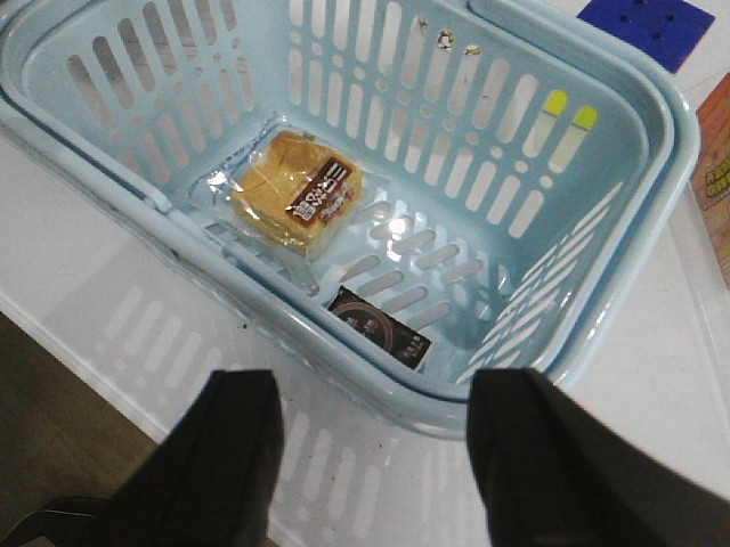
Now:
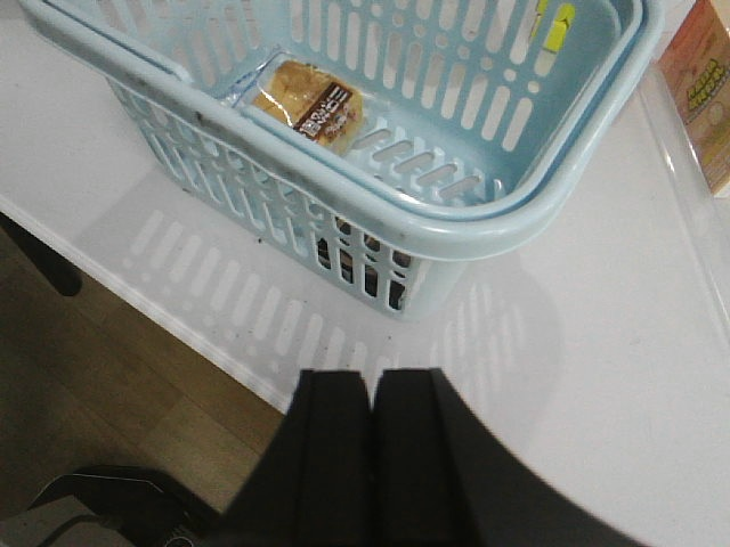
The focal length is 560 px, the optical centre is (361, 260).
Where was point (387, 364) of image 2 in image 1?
[377, 476]
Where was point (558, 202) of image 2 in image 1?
[580, 377]
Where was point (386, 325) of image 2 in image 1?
[377, 430]
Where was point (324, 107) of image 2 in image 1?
[320, 187]
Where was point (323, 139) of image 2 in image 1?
[317, 224]
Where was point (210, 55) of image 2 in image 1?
[201, 121]
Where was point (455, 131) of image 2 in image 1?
[459, 210]
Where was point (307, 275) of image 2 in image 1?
[295, 367]
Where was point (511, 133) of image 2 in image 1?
[519, 221]
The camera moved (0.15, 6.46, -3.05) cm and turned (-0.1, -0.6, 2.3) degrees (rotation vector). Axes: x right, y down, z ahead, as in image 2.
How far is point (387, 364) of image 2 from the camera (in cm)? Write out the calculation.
Match in image 1: (377, 476)
Lens distortion: small
Corrected for the turn = (377, 476) rotated by (0.1, 0.6, -2.3) degrees = (391, 474)
Disparity in y = 474 - 364 = 110 px
Pixels from centre = 474 - 260 = 214 px
Depth = (focal length * move down - pixels from centre * move ahead) / disparity = (560 * 6.46 - 214 * (-3.05)) / 110 = (3617.6 - (-652.7)) / 110 = 4270.3 / 110 = 38.8 cm
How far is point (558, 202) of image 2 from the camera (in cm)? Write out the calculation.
Match in image 1: (580, 377)
Lens distortion: small
Corrected for the turn = (580, 377) rotated by (0.1, 0.6, -2.3) degrees = (591, 367)
Disparity in y = 367 - 202 = 165 px
Pixels from centre = 367 - 260 = 107 px
Depth = (focal length * move down - pixels from centre * move ahead) / disparity = (560 * 6.46 - 107 * (-3.05)) / 165 = (3617.6 - (-326.35)) / 165 = 3943.95 / 165 = 23.9 cm
